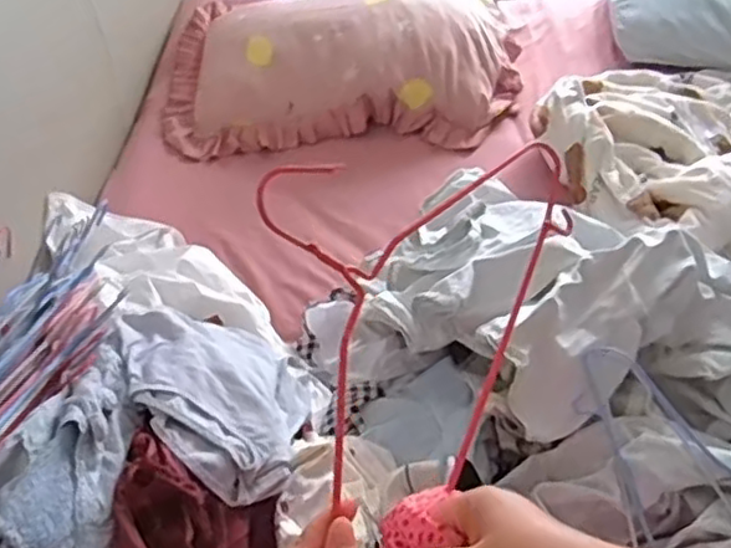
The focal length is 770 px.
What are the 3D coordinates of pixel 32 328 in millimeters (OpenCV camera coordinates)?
(-403, 65, 936)

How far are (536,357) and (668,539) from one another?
9.16 inches

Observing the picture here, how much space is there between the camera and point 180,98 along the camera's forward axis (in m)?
1.572

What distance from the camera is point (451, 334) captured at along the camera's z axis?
1.013 m

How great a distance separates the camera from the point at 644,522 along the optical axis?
83.8cm

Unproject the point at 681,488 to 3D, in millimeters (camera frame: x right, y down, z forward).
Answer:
(340, 230, 848)

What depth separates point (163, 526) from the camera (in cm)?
73.9

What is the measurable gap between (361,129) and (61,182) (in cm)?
68.9

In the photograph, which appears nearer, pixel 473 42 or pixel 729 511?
pixel 729 511

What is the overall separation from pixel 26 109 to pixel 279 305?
772 millimetres

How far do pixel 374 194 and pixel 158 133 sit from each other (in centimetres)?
46.5

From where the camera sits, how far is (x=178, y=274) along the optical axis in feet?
3.924

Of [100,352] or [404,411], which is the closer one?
[100,352]

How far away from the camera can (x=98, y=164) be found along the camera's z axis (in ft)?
5.654

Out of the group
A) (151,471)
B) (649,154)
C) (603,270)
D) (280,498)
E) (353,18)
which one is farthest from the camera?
(353,18)

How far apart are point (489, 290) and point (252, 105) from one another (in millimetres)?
728

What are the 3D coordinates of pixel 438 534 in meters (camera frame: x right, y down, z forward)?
(0.043, 0.153, 0.464)

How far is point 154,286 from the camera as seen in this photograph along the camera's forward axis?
116.1cm

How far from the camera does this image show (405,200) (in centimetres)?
139.2

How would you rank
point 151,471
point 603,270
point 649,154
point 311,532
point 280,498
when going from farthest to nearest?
point 649,154 → point 603,270 → point 280,498 → point 151,471 → point 311,532

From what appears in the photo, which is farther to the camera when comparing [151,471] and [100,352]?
[100,352]

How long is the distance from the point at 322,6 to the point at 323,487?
102.7cm

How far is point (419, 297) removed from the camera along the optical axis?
40.17 inches
